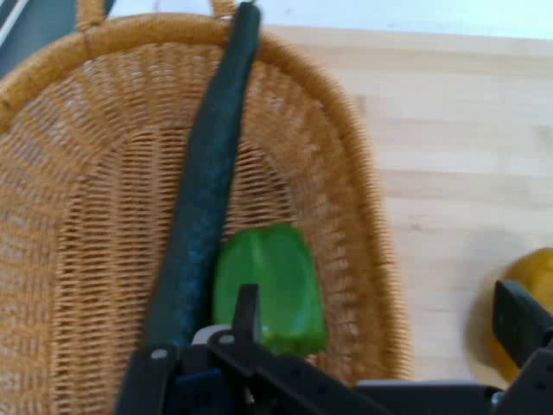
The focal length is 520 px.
Q: What distance separates the spot at pixel 314,293 from the camera?
A: Approximately 0.306 metres.
Q: How far does the cucumber @ 208,191 lie from the point of view of this shot?
A: Close to 0.328 metres.
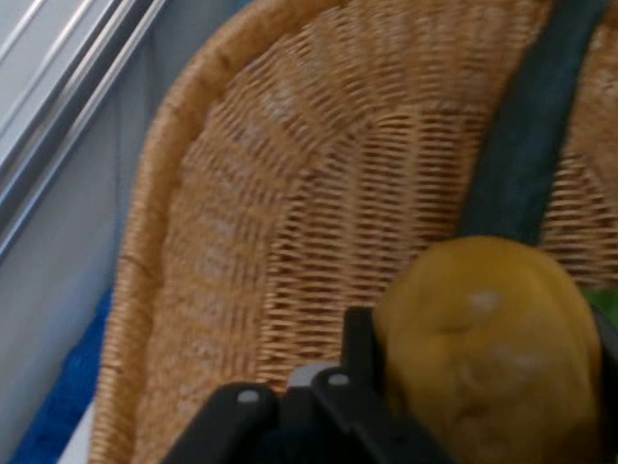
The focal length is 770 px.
Q: What distance separates the spot at pixel 446,326 from the camera?
A: Approximately 0.150 metres.
Q: How far does the fruit @ 493,347 lie from the point of view of this shot?
A: Close to 0.143 metres.
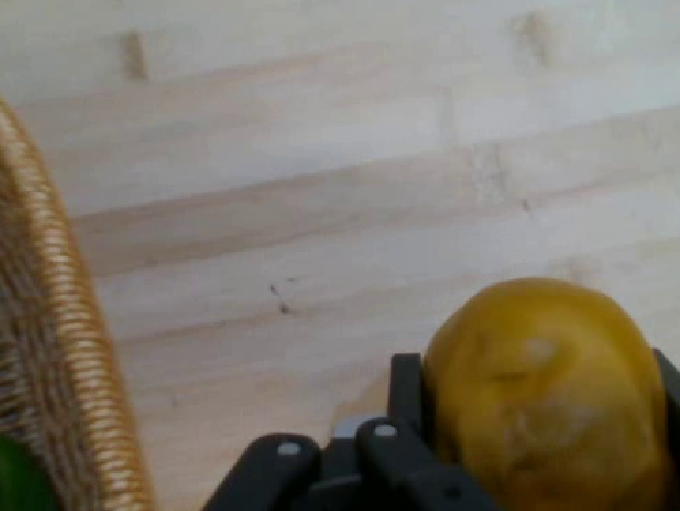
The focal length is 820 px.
Q: What distance separates the spot at pixel 308,147 from the camera?
A: Approximately 0.310 metres.
Q: How far does the fruit @ 547,397 lie from the point of view of this shot?
A: Close to 0.144 metres.
